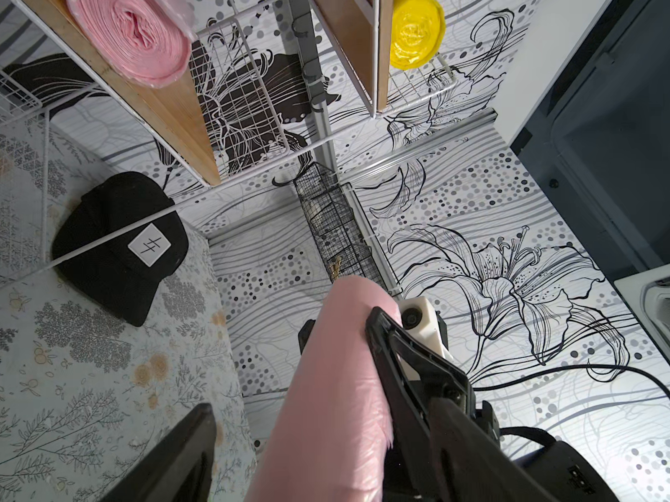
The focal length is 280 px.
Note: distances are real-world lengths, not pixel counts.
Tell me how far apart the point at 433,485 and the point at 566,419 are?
29.51 inches

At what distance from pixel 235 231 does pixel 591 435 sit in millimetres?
1010

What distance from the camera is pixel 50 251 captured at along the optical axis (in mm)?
331

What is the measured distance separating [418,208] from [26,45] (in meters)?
0.815

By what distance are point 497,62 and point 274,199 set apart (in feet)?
2.211

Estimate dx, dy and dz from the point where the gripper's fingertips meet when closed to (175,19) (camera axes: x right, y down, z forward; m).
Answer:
(-0.073, -0.157, 0.040)

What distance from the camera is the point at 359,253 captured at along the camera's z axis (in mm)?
776

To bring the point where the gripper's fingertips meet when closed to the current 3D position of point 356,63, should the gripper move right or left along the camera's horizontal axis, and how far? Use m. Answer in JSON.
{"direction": "right", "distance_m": 0.024}

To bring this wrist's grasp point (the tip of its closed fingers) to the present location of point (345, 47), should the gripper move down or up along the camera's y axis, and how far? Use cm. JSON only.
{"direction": "up", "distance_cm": 23.1}

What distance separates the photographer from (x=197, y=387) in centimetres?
52.7

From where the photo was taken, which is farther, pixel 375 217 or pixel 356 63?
pixel 375 217

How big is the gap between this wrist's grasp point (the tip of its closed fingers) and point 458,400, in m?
0.096

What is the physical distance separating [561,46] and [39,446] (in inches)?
50.32

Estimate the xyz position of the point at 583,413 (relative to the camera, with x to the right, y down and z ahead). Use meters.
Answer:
(0.550, 0.337, 0.654)

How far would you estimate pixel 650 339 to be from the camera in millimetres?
681

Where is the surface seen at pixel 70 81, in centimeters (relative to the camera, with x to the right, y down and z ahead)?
(-38.5, -23.1, 38.9)

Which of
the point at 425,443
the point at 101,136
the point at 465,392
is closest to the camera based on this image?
the point at 425,443

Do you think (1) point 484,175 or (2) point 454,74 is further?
(1) point 484,175

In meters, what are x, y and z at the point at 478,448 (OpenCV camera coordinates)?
(0.035, 0.046, 0.072)

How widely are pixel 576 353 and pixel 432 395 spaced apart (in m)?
0.752

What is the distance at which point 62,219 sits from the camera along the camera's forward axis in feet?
1.190

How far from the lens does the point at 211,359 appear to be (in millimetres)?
609

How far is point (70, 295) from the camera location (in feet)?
1.109

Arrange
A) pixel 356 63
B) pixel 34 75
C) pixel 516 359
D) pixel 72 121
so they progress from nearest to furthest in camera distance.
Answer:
pixel 356 63 < pixel 34 75 < pixel 72 121 < pixel 516 359

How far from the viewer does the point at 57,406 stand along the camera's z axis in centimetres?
27.9

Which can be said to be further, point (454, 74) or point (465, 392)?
point (454, 74)

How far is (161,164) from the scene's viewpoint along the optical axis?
0.571 m
